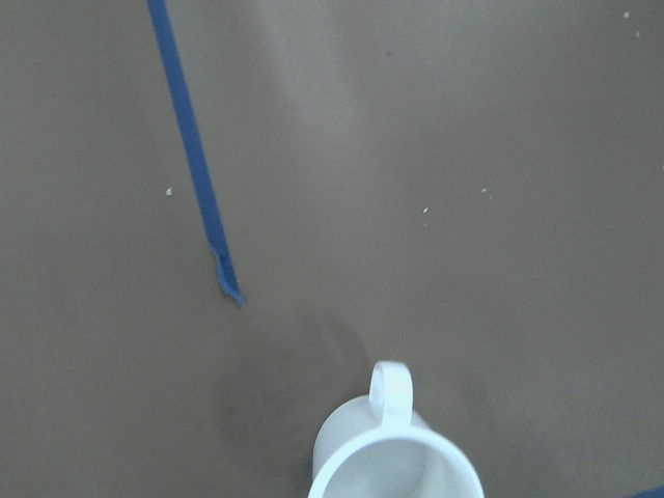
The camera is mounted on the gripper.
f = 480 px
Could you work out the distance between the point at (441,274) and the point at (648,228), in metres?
Around 0.123 metres.

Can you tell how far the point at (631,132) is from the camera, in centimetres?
Its depth is about 27.5 centimetres.

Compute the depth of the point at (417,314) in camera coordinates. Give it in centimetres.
Depth: 26.3 centimetres.

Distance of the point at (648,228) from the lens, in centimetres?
About 27.3 centimetres from the camera.

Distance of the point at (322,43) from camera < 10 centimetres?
no

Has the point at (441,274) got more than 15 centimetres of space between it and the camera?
yes

